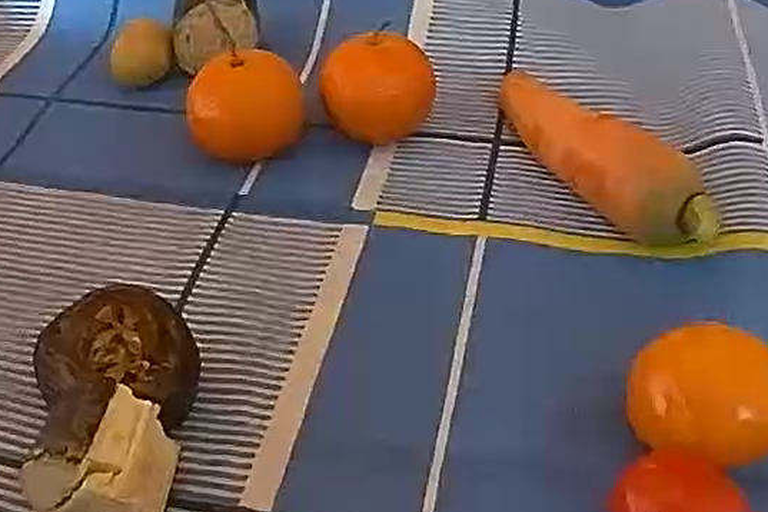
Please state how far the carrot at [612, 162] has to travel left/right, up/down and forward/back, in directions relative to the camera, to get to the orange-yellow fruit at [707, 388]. 0.9 centimeters right, 5.8 centimeters down and 6.7 centimeters back
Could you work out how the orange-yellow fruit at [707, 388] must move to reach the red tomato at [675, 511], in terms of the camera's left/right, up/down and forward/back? 1.1 centimeters left, 2.3 centimeters down and 1.7 centimeters back
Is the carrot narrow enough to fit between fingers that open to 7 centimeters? yes
